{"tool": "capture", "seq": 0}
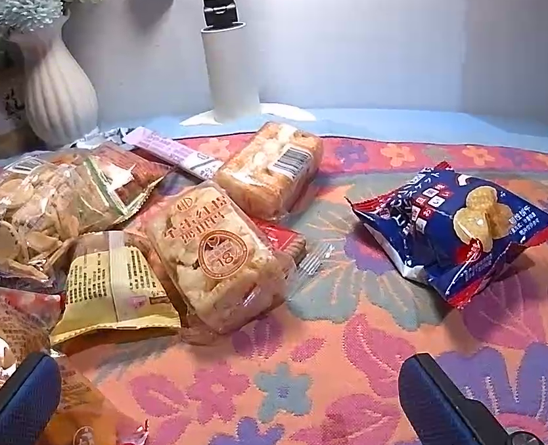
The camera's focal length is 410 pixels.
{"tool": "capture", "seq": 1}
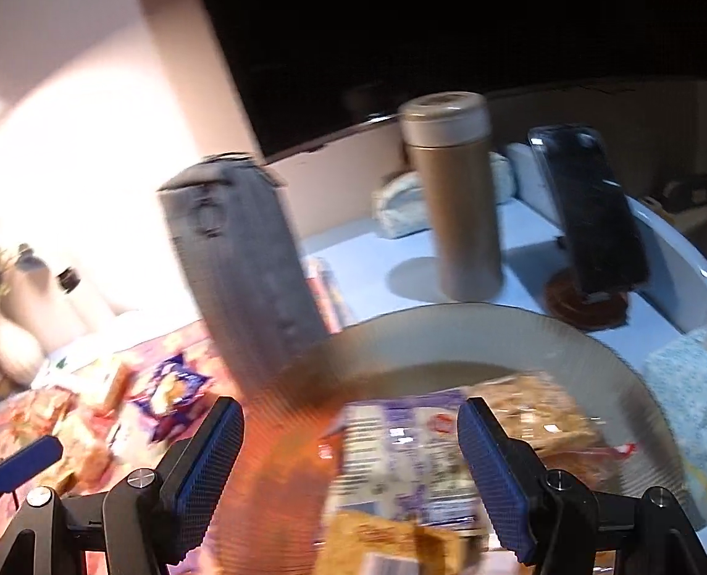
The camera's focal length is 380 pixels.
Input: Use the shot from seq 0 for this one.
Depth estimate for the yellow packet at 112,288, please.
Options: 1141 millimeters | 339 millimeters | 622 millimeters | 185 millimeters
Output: 185 millimeters
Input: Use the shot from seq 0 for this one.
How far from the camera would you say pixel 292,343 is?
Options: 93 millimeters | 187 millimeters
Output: 187 millimeters
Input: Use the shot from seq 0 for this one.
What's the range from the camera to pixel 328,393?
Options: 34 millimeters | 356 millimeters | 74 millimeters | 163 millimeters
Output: 163 millimeters
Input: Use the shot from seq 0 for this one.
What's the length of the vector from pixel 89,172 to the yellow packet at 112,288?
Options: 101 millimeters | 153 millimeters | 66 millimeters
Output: 101 millimeters
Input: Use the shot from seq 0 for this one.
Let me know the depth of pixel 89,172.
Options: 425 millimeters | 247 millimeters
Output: 247 millimeters
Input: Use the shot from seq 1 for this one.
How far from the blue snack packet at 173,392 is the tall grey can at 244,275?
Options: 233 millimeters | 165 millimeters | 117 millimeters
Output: 165 millimeters
